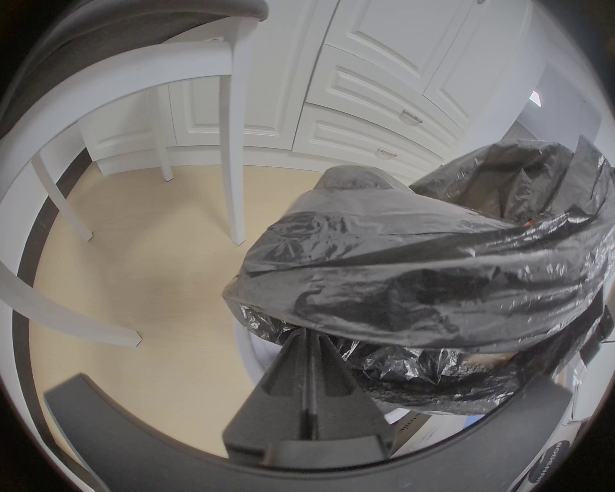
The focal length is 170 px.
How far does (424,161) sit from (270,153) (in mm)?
740

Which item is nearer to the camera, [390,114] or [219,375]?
[219,375]

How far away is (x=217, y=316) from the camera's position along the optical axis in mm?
297

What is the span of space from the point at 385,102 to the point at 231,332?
784mm

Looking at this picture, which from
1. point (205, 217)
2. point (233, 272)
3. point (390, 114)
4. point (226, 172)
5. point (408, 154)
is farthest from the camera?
point (408, 154)

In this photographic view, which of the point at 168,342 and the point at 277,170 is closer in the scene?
the point at 168,342

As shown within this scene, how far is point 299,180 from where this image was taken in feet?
1.971

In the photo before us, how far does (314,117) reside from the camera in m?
0.450

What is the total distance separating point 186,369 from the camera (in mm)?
226

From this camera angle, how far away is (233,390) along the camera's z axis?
0.233 m

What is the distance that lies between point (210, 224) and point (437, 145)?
38.33 inches

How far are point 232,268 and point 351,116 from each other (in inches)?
23.32

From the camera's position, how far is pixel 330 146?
22.08 inches

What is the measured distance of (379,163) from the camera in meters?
0.664

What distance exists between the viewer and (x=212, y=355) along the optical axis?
256 mm

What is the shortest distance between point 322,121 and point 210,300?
0.607 m

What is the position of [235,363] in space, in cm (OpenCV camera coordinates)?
(-13.8, 22.2, 26.3)

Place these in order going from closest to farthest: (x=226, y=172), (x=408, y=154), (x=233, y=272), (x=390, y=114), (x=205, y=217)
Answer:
(x=226, y=172) < (x=233, y=272) < (x=205, y=217) < (x=390, y=114) < (x=408, y=154)

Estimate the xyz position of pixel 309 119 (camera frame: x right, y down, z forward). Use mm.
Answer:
(7, -412, 457)

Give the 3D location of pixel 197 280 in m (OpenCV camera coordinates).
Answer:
(-0.241, 0.074, 0.320)

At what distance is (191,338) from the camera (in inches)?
10.20

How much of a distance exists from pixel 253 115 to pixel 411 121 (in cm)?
57.0

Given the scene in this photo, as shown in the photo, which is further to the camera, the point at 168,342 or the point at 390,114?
the point at 390,114
